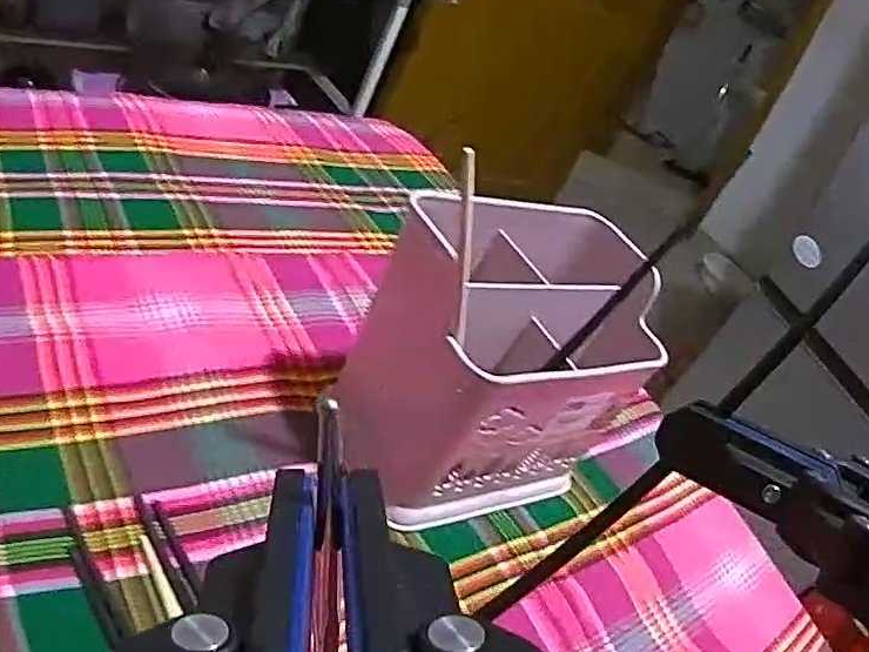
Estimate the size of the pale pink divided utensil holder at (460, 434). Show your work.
Physical span ≈ 18.9 cm
Opposite edges: (440, 521), (567, 208)
Apparent span = √((567 − 440)² + (521 − 208)²) = 338 px
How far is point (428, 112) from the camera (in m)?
1.76
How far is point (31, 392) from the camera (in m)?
0.34
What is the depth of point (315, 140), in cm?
69.4
